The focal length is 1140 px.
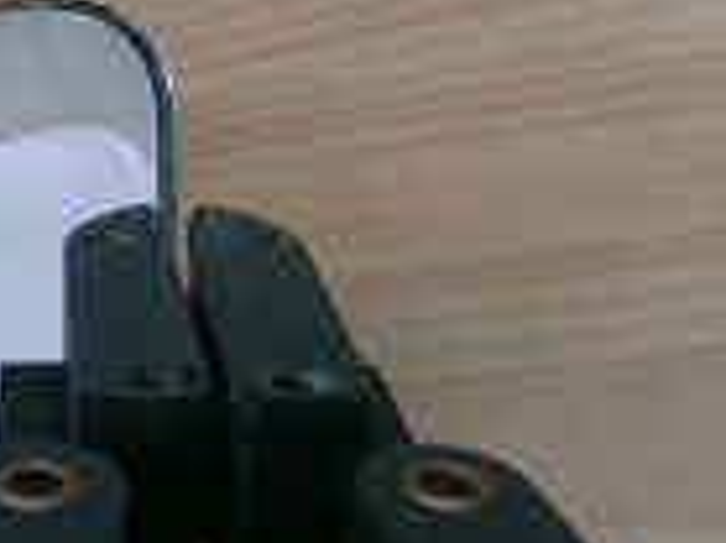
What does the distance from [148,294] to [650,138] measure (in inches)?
3.89

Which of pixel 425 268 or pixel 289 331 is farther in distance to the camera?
pixel 425 268

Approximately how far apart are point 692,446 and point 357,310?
45mm

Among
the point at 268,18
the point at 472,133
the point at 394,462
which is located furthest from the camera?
the point at 268,18

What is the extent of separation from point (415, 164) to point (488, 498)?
0.351 ft

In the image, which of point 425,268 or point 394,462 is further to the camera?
point 425,268

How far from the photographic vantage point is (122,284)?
8.6cm

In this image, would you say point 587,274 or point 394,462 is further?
point 587,274

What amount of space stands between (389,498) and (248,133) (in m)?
0.125

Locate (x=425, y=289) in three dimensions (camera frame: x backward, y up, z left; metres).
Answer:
(-0.161, -0.002, -0.008)

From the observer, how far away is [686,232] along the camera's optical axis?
0.513ft

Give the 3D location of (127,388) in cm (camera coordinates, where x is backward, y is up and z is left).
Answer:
(-7.3, -0.8, 1.5)

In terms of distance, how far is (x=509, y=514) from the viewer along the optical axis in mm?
70

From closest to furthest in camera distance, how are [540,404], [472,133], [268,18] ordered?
1. [540,404]
2. [472,133]
3. [268,18]

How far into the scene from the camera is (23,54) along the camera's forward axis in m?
0.166

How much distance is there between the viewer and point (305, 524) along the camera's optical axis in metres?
0.076

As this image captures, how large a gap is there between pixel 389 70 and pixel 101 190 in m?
0.051

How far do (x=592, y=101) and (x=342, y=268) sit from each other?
4.2cm

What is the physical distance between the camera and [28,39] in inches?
6.45

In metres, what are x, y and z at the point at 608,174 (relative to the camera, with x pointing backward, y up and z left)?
(-0.164, 0.013, -0.032)

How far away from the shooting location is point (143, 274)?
88 millimetres

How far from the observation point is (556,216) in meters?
0.163

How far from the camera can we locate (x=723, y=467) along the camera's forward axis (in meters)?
0.138
